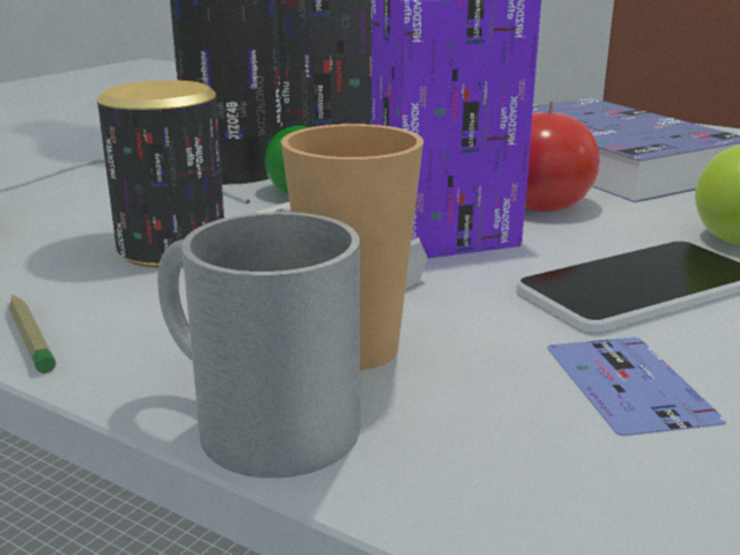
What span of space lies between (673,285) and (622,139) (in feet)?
0.832

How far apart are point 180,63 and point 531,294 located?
37.2 cm

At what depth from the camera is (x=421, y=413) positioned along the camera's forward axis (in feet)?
1.263

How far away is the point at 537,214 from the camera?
25.37 inches

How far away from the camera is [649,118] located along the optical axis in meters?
0.794

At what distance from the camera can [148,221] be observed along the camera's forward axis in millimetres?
527

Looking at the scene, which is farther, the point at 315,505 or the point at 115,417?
the point at 115,417

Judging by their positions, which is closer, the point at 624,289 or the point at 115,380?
the point at 115,380

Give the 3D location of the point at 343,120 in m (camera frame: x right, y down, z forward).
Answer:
(-0.025, -0.150, 0.792)

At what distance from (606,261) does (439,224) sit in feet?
0.361

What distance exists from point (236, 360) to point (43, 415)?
0.133 m

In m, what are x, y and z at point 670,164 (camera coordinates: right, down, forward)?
(0.245, -0.092, 0.679)

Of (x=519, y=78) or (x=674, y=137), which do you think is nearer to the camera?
(x=519, y=78)

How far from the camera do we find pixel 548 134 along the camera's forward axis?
609 millimetres

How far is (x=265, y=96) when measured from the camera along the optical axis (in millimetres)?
701

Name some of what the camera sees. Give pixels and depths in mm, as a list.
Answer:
- can [160, 164]: 513 mm
- pencil [31, 335]: 435 mm
- phone [633, 286]: 499 mm
- cup [367, 208]: 379 mm

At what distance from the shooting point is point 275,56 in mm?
705

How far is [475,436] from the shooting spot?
368 mm
